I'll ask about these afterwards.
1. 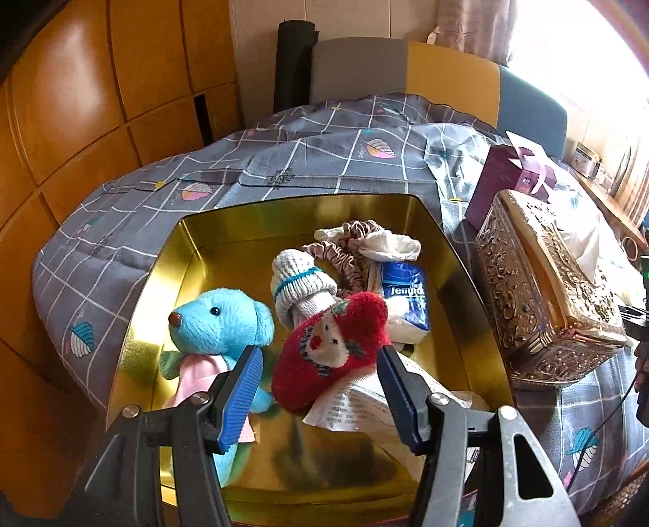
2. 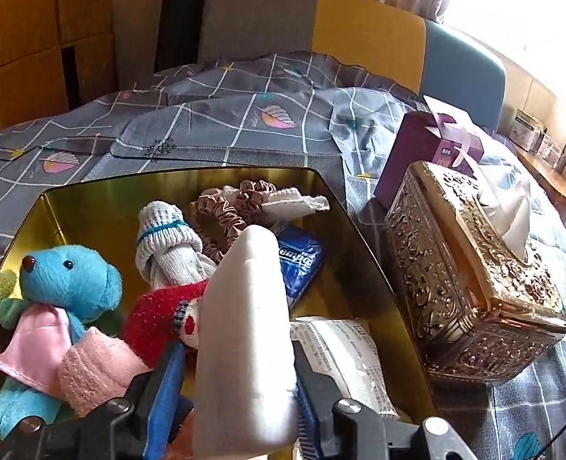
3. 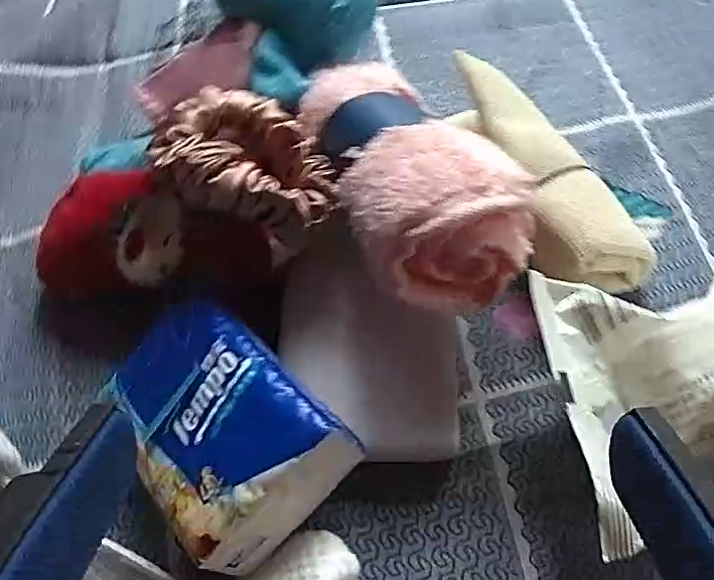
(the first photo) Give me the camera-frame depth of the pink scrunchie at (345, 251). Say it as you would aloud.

nine inches

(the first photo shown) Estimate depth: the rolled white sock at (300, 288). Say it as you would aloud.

seven inches

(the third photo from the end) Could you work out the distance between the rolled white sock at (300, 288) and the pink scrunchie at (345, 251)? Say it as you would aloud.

three inches

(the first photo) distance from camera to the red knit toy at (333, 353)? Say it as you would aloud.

six inches

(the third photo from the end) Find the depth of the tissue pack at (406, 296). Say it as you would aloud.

eight inches

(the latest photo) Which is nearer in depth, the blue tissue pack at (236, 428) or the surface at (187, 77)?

the blue tissue pack at (236, 428)

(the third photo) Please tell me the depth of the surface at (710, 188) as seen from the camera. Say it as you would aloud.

nine inches

